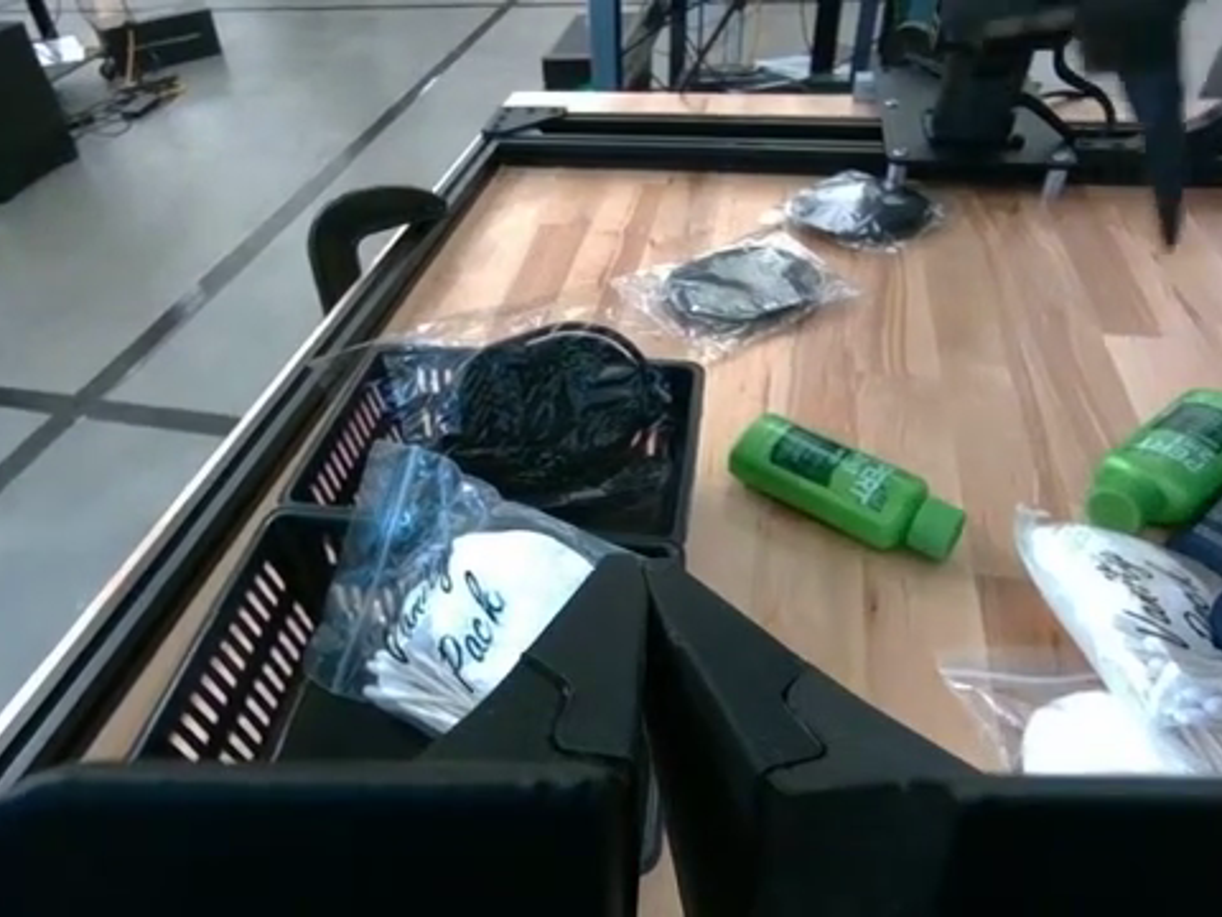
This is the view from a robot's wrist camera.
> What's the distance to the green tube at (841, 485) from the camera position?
35.5cm
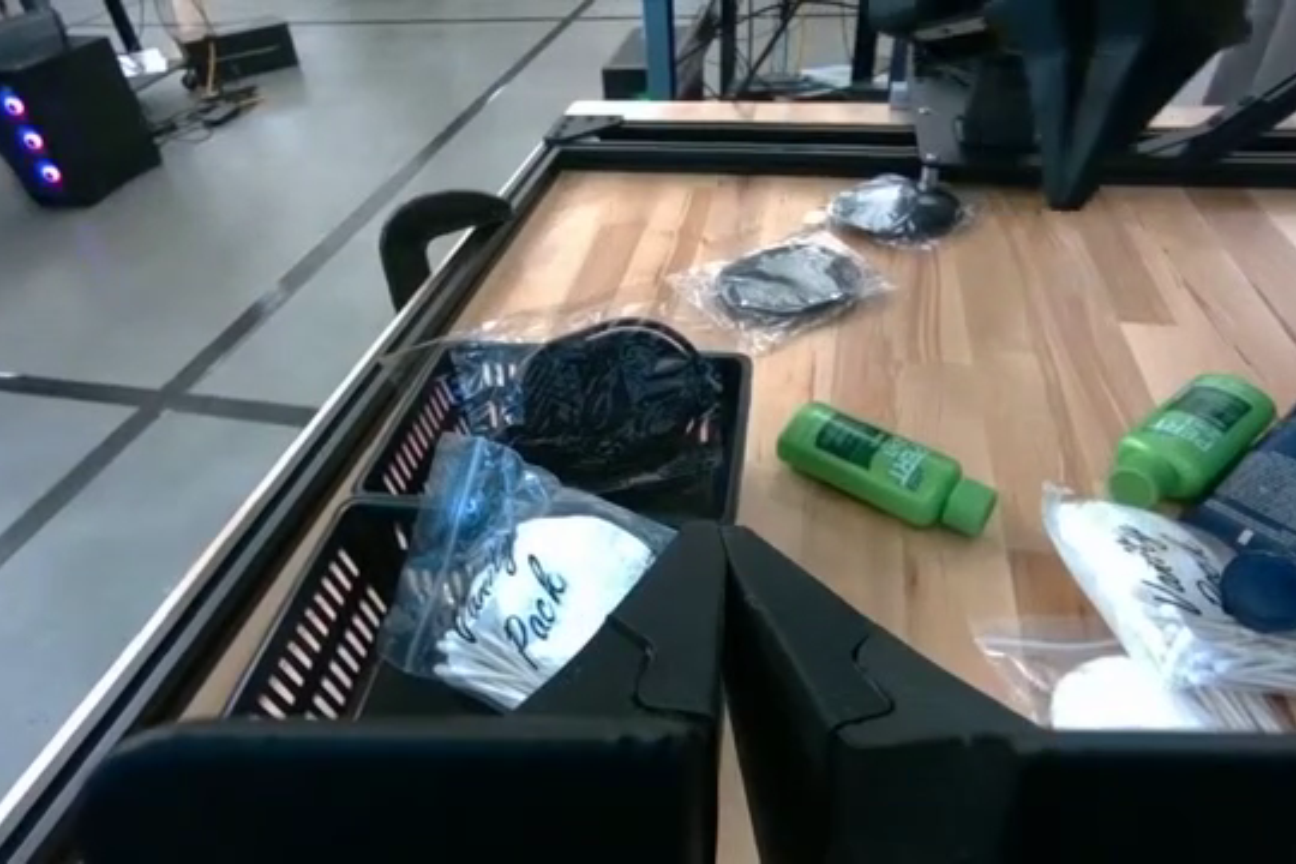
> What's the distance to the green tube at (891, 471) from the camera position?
35.6cm
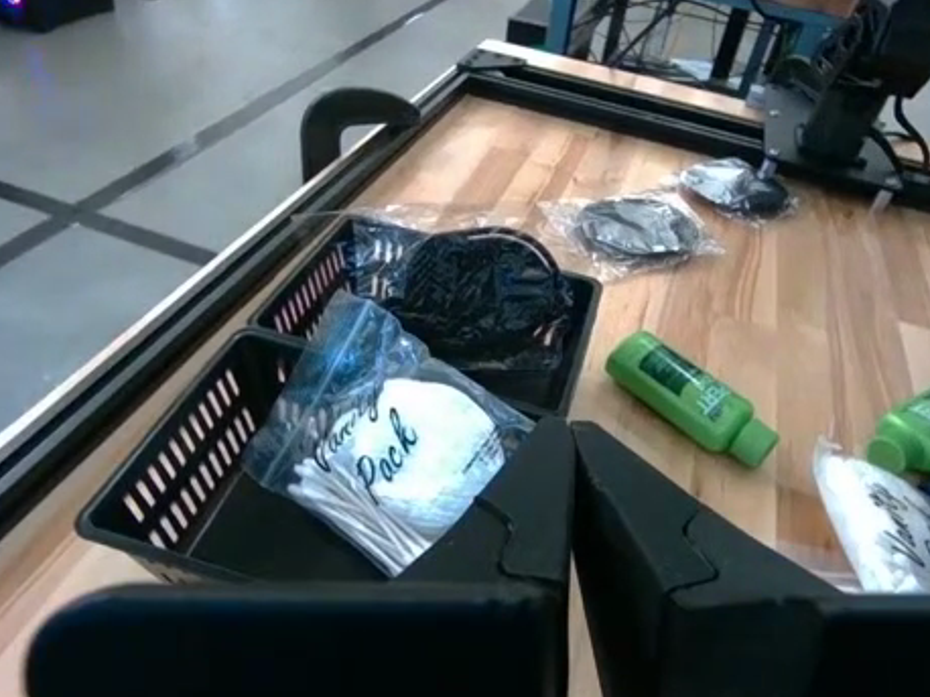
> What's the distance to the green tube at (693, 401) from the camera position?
36.1cm
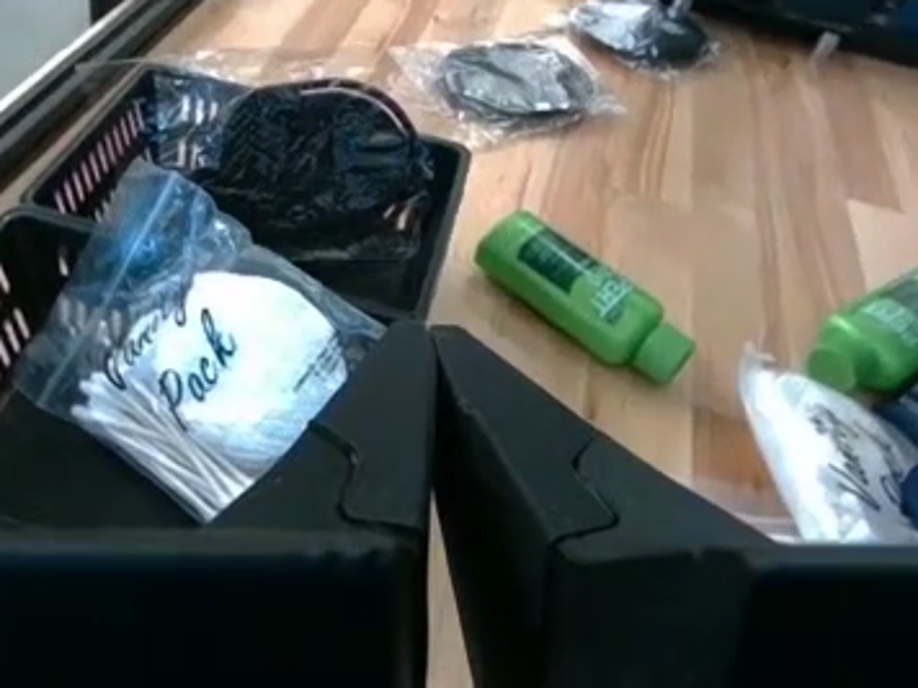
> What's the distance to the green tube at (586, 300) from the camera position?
36.2cm
